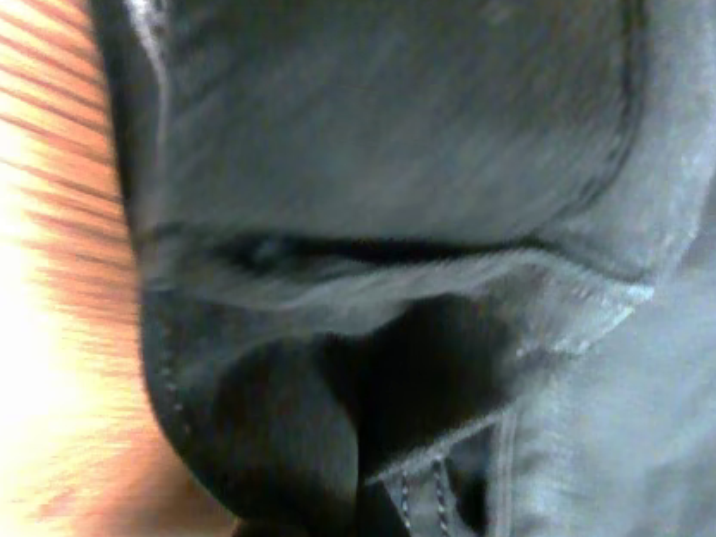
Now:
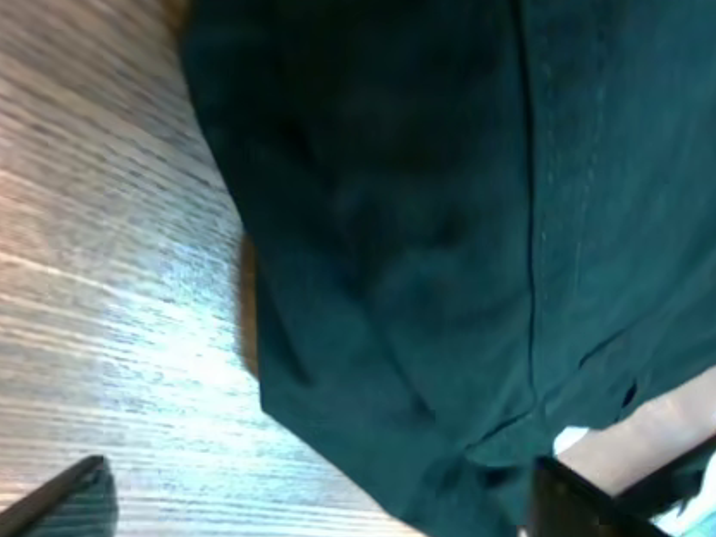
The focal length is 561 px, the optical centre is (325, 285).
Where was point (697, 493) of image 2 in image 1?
out of view
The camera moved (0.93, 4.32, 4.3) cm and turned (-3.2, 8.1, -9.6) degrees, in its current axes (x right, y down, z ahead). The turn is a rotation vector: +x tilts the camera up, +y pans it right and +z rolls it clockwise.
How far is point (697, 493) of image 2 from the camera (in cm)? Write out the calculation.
In image 1: out of view, so can't triangulate
Depth by eye: about 55.6 cm
